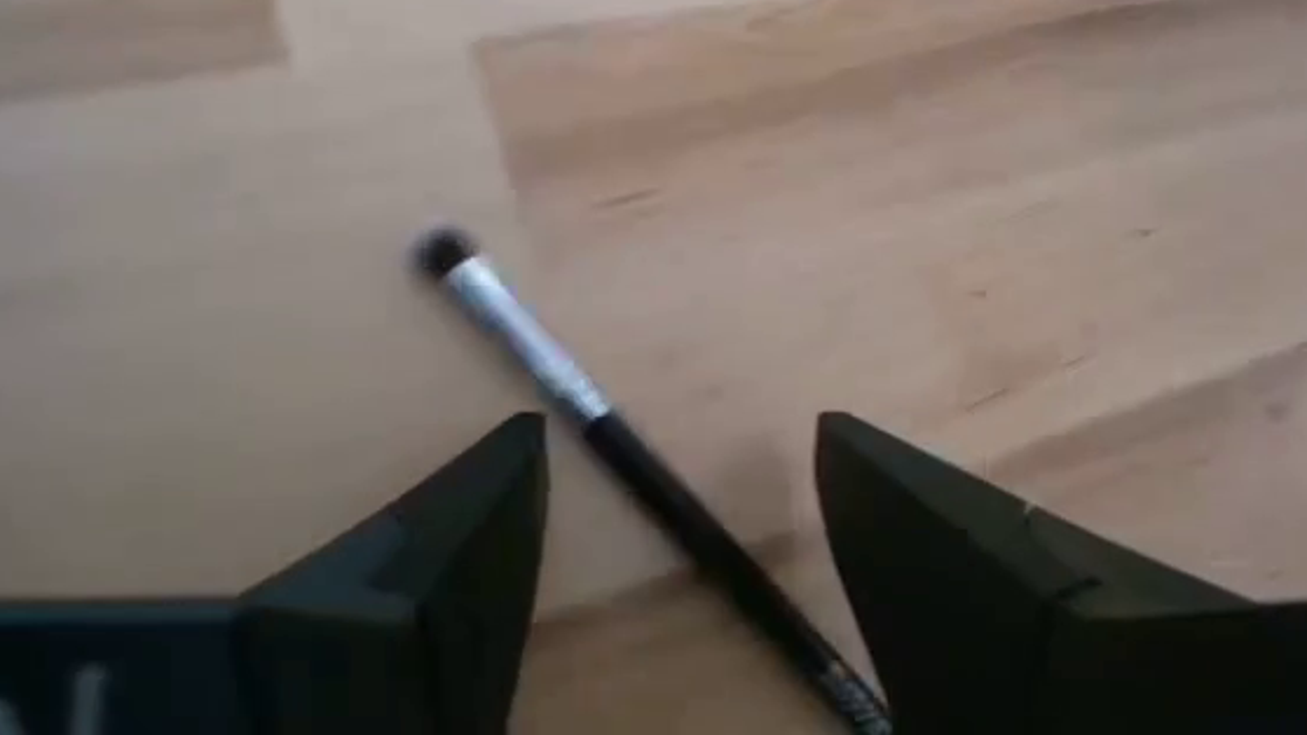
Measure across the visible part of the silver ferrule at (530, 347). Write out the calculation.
Physical size ≈ 3.1 cm
Opposite edges: (459, 265), (593, 419)
Size in pixels = sqrt((593 - 459)^2 + (419 - 265)^2) = 204 px
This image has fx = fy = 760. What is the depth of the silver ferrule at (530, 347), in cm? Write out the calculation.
Distance from the camera = focal length * physical size / size in pixels = 760 * 3.1 / 204 = 11.5 cm
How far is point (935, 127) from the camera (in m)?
0.148
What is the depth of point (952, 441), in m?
0.129
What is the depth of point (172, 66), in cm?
11.6
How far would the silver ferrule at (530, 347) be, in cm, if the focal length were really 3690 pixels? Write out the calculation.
Distance from the camera = focal length * physical size / size in pixels = 3690 * 3.1 / 204 = 56.1 cm
